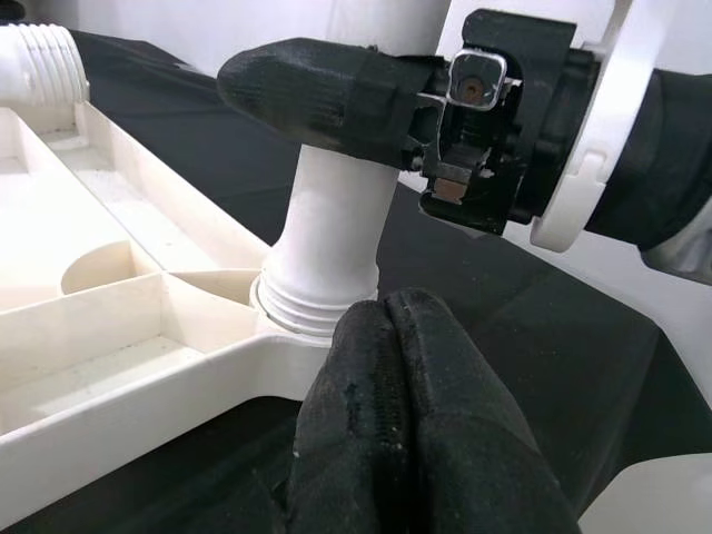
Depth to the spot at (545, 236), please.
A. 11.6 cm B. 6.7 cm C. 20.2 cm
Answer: A
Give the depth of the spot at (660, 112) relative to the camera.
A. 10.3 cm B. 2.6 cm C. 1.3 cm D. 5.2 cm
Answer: A
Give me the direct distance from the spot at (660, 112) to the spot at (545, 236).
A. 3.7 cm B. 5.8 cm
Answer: A
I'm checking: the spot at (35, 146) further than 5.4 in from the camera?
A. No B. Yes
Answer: B
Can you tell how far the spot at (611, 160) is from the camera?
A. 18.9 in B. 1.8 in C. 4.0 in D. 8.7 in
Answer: C
